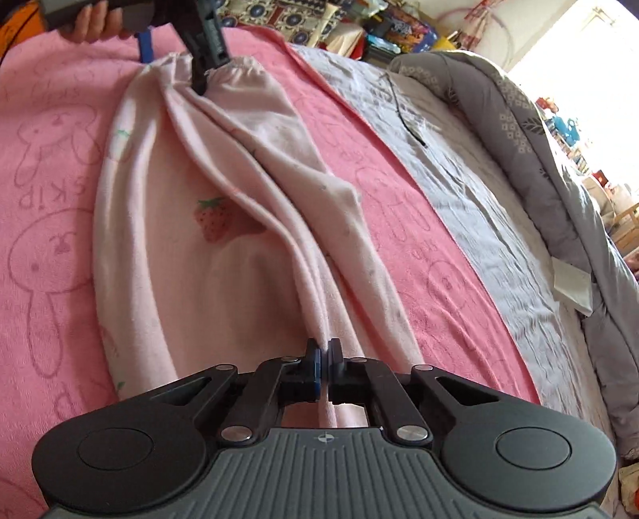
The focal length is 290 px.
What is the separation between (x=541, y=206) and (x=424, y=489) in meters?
0.925

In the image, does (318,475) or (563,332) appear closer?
(318,475)

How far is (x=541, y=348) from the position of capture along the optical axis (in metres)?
0.479

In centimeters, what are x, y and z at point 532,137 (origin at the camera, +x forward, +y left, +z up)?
(65.4, -60.7, 40.1)

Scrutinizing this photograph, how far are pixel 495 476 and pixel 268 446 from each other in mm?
43

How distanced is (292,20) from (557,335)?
161.9cm

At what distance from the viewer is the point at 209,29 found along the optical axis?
0.210 meters

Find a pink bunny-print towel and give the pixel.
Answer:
(48, 223)

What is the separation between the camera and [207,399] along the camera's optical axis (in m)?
0.066

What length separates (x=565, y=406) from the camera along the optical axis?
1.526 ft

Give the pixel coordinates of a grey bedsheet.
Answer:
[459, 168]

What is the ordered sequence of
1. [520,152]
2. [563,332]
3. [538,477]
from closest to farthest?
[538,477] < [563,332] < [520,152]

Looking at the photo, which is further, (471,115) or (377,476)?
(471,115)

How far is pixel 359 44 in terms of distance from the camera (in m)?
1.427

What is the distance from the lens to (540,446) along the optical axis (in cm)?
4.2

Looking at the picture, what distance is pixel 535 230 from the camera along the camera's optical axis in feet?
2.262

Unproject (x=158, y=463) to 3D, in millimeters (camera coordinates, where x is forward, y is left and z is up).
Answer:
(40, 31, -35)

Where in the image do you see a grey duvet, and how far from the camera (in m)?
[531,132], 0.650 m

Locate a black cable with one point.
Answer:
(415, 135)

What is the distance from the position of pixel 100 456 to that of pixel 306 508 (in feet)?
0.135

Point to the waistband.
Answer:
(239, 66)

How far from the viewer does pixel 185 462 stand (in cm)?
4.2

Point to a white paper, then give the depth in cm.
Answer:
(573, 286), 62.2 cm
